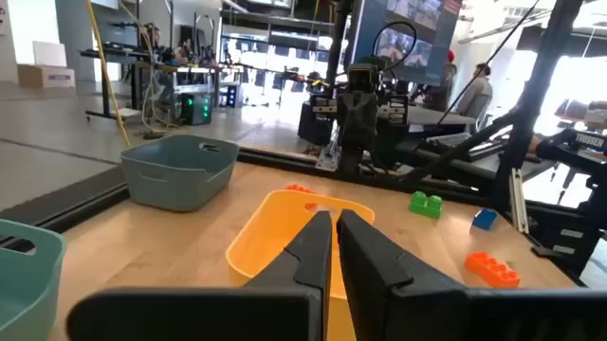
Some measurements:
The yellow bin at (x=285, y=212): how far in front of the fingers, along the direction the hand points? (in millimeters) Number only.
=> 297
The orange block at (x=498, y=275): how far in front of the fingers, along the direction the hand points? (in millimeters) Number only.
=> 253
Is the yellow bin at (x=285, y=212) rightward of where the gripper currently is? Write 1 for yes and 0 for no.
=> 0
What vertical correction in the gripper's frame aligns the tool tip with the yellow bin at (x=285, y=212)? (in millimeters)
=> down by 147
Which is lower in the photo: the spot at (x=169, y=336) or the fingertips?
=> the spot at (x=169, y=336)
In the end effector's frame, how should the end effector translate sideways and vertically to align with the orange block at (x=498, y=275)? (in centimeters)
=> right by 25.5, down by 22.1
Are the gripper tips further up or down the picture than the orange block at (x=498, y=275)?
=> up
